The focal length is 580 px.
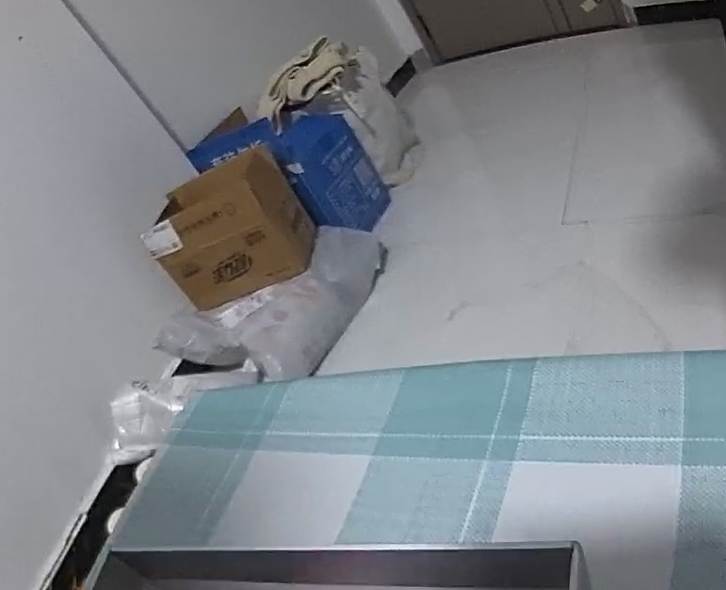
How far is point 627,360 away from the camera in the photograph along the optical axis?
0.784 ft

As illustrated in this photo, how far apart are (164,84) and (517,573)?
137.1 cm

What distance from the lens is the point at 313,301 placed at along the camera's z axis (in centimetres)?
106.3

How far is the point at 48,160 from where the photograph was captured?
99.4cm

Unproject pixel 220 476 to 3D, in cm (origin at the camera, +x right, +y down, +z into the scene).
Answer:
(-7.8, 9.7, 29.8)

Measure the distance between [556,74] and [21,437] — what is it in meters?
1.795

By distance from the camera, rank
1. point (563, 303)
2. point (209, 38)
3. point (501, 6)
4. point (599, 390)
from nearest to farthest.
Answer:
point (599, 390) < point (563, 303) < point (209, 38) < point (501, 6)

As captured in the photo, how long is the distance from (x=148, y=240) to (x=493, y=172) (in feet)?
2.622

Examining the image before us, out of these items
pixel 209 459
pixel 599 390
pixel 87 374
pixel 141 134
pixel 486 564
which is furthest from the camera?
pixel 141 134

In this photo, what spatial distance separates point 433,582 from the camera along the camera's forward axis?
0.152m

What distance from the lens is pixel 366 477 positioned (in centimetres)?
25.4

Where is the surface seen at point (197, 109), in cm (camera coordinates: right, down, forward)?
(-38.8, -47.6, 135.0)

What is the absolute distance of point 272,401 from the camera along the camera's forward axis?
12.96 inches

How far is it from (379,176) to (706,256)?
80.9cm

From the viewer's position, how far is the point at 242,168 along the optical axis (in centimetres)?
106.4

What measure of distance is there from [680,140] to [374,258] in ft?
2.490

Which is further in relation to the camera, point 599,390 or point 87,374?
point 87,374

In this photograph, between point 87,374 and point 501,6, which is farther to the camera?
point 501,6

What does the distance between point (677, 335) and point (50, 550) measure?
1113 millimetres

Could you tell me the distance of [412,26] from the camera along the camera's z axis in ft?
7.447

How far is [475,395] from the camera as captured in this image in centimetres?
26.4

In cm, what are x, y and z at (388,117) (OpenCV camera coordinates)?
(7.1, -48.3, 151.2)

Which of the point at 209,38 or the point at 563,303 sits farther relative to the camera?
the point at 209,38
